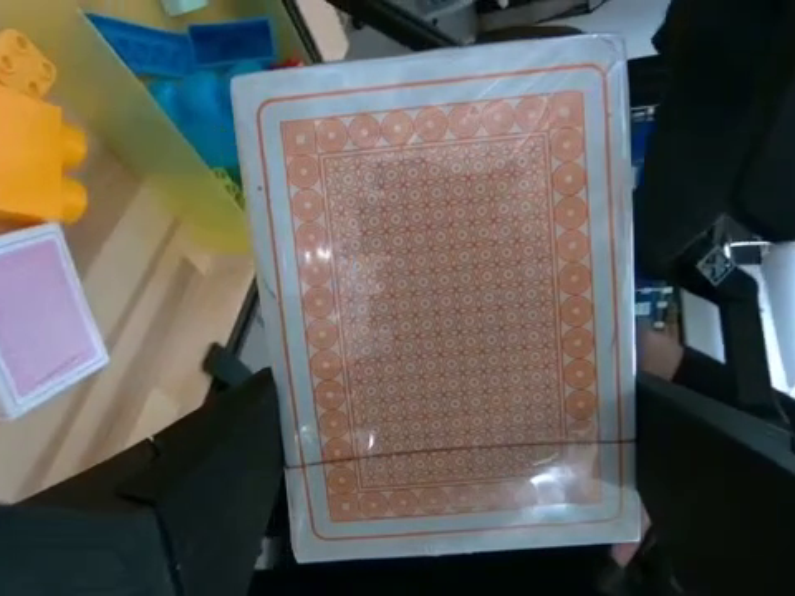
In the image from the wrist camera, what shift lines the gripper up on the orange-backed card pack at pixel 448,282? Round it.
0 in to the left, then 1 in up.
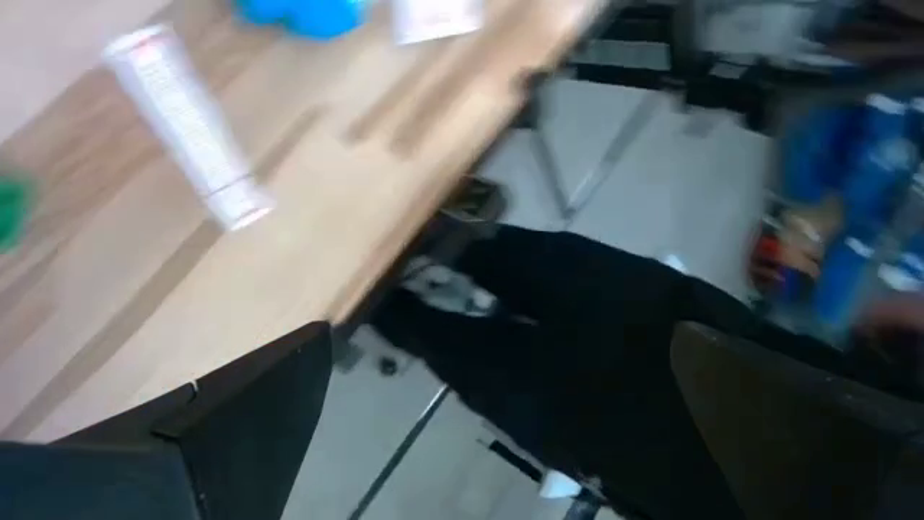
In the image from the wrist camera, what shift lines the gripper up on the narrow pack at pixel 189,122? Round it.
5 in to the left, then 2 in up.
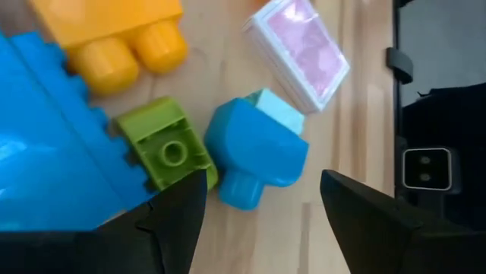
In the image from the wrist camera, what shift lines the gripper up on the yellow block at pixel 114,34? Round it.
3 in to the left, then 2 in up.
